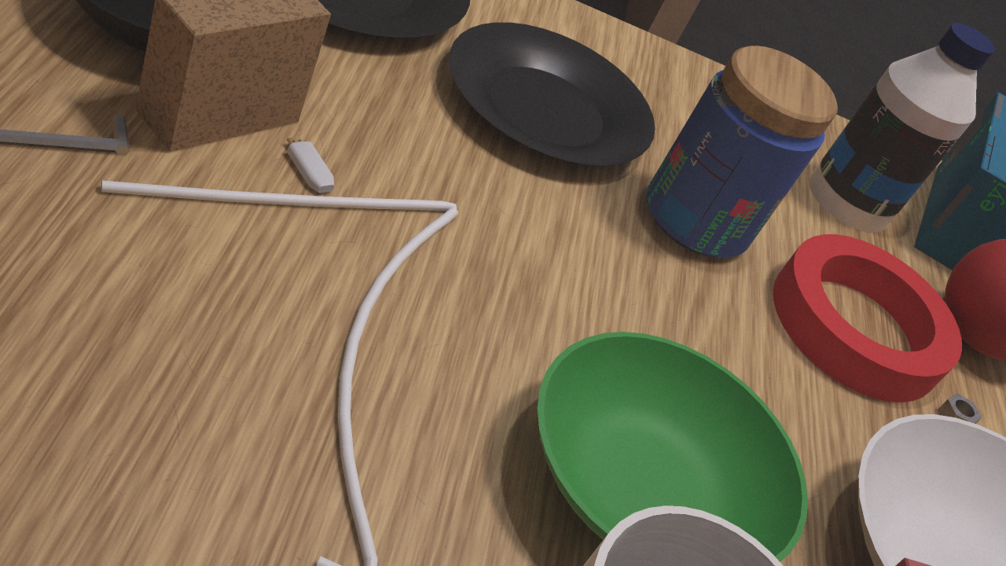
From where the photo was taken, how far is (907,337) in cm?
69.2

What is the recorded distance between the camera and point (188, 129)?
0.567m

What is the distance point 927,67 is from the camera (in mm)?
699

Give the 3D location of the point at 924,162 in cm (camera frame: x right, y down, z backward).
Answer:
(26.9, -7.7, -72.1)

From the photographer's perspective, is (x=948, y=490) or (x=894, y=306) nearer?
(x=948, y=490)

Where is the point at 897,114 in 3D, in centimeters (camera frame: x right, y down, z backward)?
(24.7, -10.6, -70.7)

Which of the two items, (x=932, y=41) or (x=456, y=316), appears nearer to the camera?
(x=456, y=316)

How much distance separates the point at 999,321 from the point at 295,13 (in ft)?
1.442

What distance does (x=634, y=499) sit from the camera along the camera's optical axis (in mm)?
518

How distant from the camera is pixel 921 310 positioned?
2.244 feet

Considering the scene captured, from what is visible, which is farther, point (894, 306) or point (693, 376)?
point (894, 306)

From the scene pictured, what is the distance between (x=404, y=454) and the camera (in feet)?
1.618

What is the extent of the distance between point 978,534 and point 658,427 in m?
0.183

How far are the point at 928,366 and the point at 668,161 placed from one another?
7.40 inches

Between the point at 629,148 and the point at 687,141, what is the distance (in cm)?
6.1

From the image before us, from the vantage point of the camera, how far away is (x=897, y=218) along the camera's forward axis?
2.589 feet

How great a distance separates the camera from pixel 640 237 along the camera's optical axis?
0.666 metres
